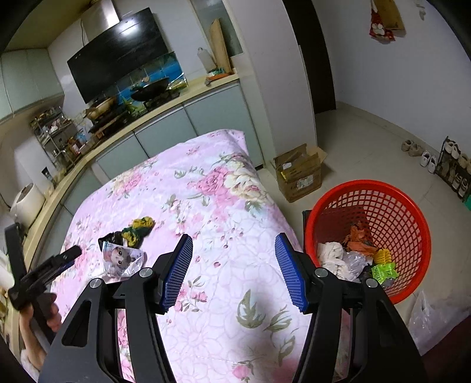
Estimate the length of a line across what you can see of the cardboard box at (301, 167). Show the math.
Actual size ~ 29.7 cm
Endpoints: (292, 149), (312, 191)
Apparent size = sqrt((312 - 292)**2 + (191 - 149)**2) = 47 px
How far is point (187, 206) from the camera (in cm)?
31.6
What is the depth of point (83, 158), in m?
1.016
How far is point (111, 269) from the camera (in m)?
0.216
